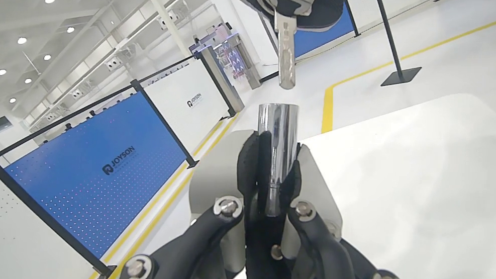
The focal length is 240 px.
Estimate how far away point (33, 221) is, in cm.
167.0
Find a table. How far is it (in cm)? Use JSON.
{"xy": [445, 209], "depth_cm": 34.3}
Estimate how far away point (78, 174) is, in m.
1.911
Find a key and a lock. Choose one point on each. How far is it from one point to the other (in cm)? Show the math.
Key: pixel (287, 55), depth ≈ 10.8 cm
Lock: pixel (279, 124), depth ≈ 10.5 cm
Offset in the image plane ≈ 3.2 cm
Depth offset = 10.8 - 10.5 = 0.3 cm
Straight-line distance = √(offset in the image plane² + depth offset²) = √(3.2² + 0.3²) = 3.2 cm
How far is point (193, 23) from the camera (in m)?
5.298
